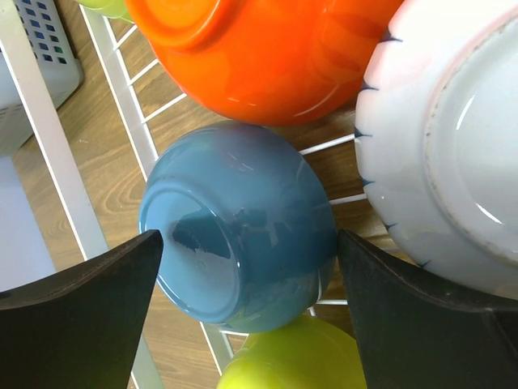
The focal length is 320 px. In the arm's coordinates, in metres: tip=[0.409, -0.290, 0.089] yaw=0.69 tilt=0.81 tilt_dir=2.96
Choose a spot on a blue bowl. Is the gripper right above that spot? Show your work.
Blue bowl: pixel (239, 231)
Where the gripper would land: (247, 238)
Error right in the picture ~ 0.010 m (as if seen from straight overhead; perspective puts the point's pixel left of the landing spot)
Error up in the picture ~ 0.012 m
Picture right, in the arm's axes = (cos(yaw), sin(yaw)) = (cos(0.69), sin(0.69)) = (0.771, 0.637)
Picture up, in the arm's axes = (-sin(yaw), cos(yaw)) = (-0.637, 0.771)
Move = error right * picture right + error up * picture up = 0.010 * (0.771, 0.637) + 0.012 * (-0.637, 0.771) = (0.000, 0.016) m
New position = tip + move = (0.409, -0.290) + (0.000, 0.016) = (0.409, -0.274) m
Distance to move = sqrt(0.000**2 + 0.016**2) = 0.016 m
Lined up (within 0.02 m)? 0.016 < 0.02, so yes
